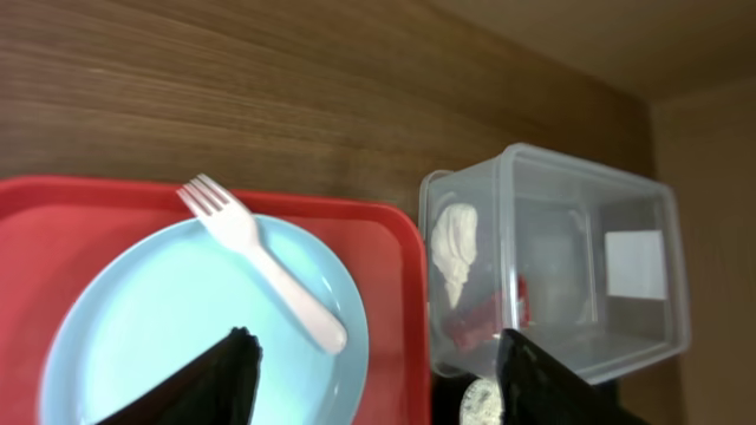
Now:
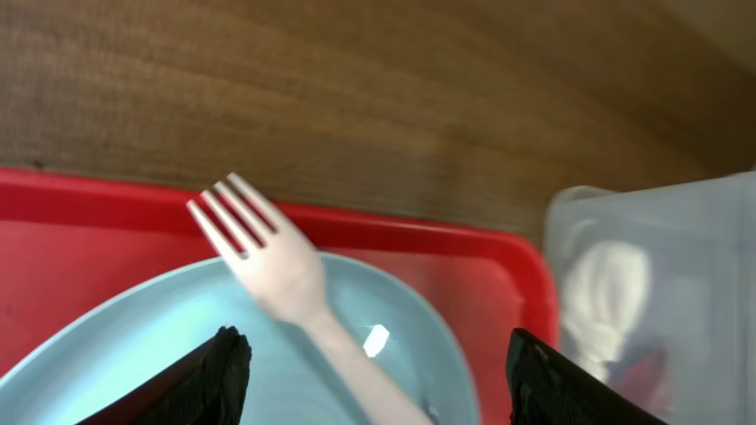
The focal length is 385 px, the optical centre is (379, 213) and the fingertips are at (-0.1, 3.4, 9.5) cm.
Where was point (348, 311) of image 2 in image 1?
[275, 249]
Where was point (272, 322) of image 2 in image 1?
[227, 255]
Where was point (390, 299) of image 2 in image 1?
[303, 243]
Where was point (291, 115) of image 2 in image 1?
[233, 140]
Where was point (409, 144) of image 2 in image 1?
[312, 151]
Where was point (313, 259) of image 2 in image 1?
[251, 219]
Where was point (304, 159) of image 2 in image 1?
[243, 164]
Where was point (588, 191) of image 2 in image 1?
[441, 173]
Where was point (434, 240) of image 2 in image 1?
[333, 209]
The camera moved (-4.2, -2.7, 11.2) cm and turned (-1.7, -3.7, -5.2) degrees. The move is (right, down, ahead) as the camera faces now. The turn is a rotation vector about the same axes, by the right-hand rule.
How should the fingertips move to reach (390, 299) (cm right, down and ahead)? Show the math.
Match in image 1: (303, 243)
Lens distortion: small
Corrected for the turn = (303, 243) rotated by (1.7, 3.7, 5.2) degrees = (327, 225)
Disparity in y = 225 − 299 = -74 px
Pixels from centre = 225 − 213 = 12 px
Depth = (focal length × move down − pixels from centre × move ahead) / disparity = (385 × (-2.7) − 12 × 11.2) / (-74) = (-1039.5 − 134.4) / (-74) = -1173.9 / (-74) = 15.9 cm
Right of the camera = (x − centre x) × depth / focal length = (390 − 379) × 15.9 / 385 = 0.5 cm
Down from the camera = (y − centre y) × depth / focal length = (299 − 213) × 15.9 / 385 = 3.6 cm
Offset = (right, down, depth) − fingertips = (0.5, 3.6, 15.9) − (-0.1, 3.4, 9.5) = (0.6, 0.2, 6.4) cm
Between the fingers? no
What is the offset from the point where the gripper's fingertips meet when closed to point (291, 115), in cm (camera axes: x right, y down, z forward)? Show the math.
Match in image 1: (233, 140)
Lens distortion: small
Corrected for the turn = (233, 140) rotated by (1.7, 3.7, 5.2) degrees = (267, 118)
Disparity in x = 267 − 291 = -24 px
Pixels from centre = 267 − 379 = -112 px
Depth = (focal length × move right − pixels from centre × move ahead) / disparity = (385 × (-4.2) − (-112) × 11.2) / (-24) = (-1617 − (-1254.4)) / (-24) = -362.6 / (-24) = 15.1 cm
Right of the camera = (x − centre x) × depth / focal length = (291 − 379) × 15.1 / 385 = -3.5 cm
Down from the camera = (y − centre y) × depth / focal length = (115 − 213) × 15.1 / 385 = -3.8 cm
Offset = (right, down, depth) − fingertips = (-3.5, -3.8, 15.1) − (-0.1, 3.4, 9.5) = (-3.4, -7.2, 5.6) cm
Between the fingers? no
